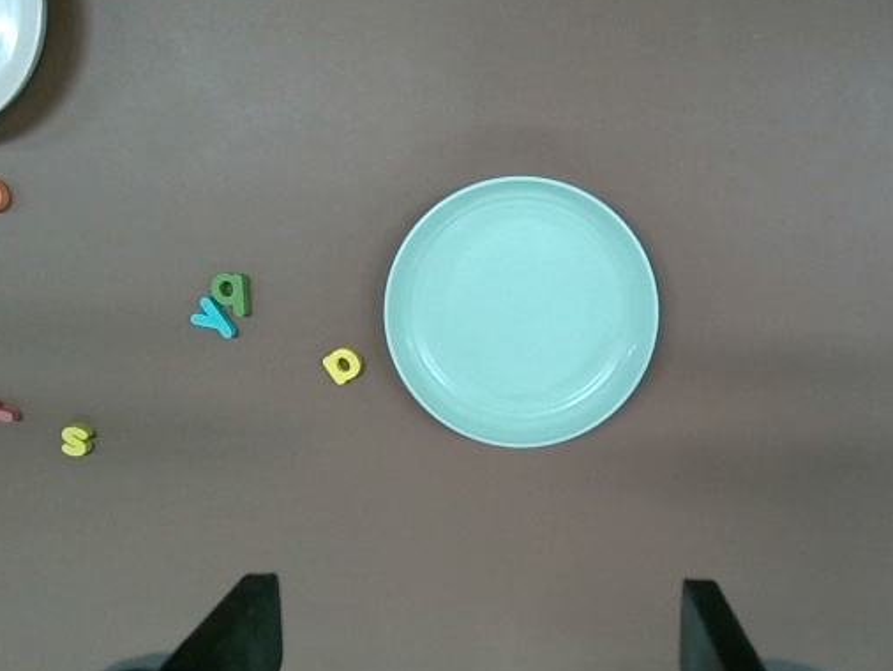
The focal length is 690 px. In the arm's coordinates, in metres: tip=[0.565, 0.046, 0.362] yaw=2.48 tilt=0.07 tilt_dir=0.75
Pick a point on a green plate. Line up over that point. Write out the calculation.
Green plate: pixel (521, 308)
Where the gripper would land: (518, 336)
Gap right in the image ≈ 0.003 m
Gap up in the image ≈ 0.021 m
Image right, in the arm's axes = (cos(yaw), sin(yaw)) = (cos(2.48), sin(2.48)) = (-0.789, 0.614)
Image up, in the arm's axes = (-sin(yaw), cos(yaw)) = (-0.614, -0.789)
Move = gap right · image right + gap up · image up = 0.003 · (-0.789, 0.614) + 0.021 · (-0.614, -0.789) = (-0.015, -0.015) m
Goal = tip + move = (0.565, 0.046) + (-0.015, -0.015) = (0.550, 0.031) m
Length of the move = √((-0.015)² + (-0.015)²) = 0.021 m
Already lined up (within 0.02 m)? 0.021 ≥ 0.02, so no
